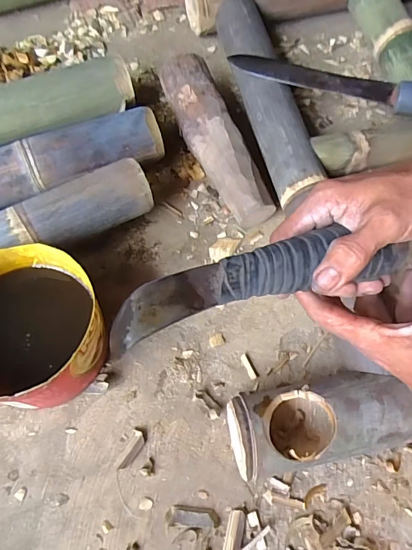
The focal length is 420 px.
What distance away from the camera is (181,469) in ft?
1.397

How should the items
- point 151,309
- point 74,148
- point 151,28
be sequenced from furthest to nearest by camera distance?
point 151,28, point 74,148, point 151,309

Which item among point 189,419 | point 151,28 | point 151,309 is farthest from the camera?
point 151,28

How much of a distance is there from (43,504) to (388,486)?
0.355 metres

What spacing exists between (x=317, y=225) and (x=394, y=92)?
1.149ft

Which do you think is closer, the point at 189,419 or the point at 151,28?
the point at 189,419

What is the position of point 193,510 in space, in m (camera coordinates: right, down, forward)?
(-0.013, 0.237, 0.406)

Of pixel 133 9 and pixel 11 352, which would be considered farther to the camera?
pixel 133 9

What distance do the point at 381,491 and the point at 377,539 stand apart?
4.6cm

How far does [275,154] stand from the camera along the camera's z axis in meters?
0.529

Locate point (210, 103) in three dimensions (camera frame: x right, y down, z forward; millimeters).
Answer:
(5, -214, 545)

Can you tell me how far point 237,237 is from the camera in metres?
0.542

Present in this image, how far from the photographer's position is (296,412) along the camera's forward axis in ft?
1.460

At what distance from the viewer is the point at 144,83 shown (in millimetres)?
648

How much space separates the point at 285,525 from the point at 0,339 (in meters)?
0.361

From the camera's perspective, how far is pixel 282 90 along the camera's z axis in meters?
0.557

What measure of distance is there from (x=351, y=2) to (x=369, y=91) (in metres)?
0.224

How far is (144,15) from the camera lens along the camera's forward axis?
701 millimetres

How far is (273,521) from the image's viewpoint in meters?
0.413

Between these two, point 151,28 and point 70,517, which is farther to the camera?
point 151,28

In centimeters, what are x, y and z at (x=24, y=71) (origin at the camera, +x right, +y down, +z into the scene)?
(-26.5, -29.4, 62.5)

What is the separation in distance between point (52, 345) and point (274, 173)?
34.0cm

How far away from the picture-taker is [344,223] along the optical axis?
27.5 centimetres
